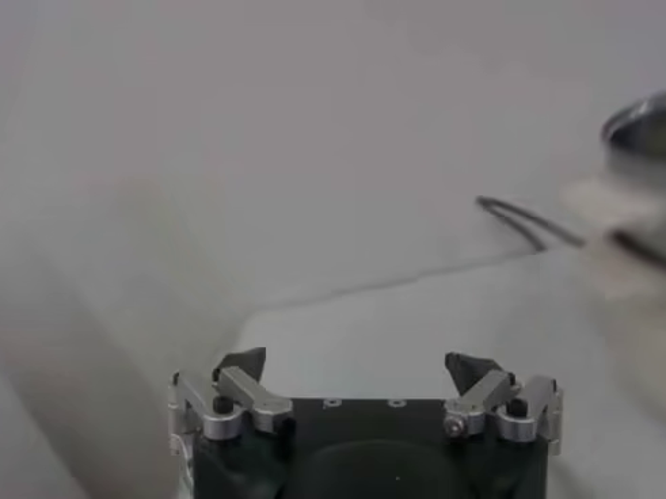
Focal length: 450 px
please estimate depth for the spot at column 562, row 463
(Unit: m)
The spot at column 562, row 463 sits about 0.355 m away.

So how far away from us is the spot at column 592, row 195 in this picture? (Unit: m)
About 0.334 m from the camera.

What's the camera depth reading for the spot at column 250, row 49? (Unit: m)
Looks like 0.548 m.

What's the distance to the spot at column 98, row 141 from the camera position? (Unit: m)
0.589 m, roughly.

